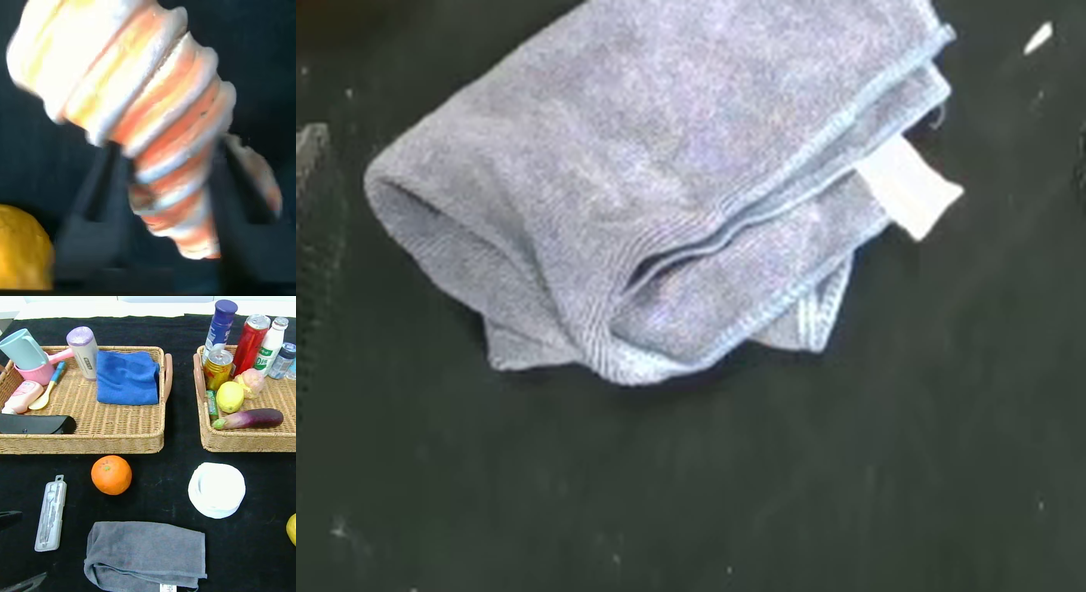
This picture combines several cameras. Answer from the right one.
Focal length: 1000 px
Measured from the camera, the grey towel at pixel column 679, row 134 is 28.3 centimeters away.
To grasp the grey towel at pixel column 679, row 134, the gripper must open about 12.0 centimeters.
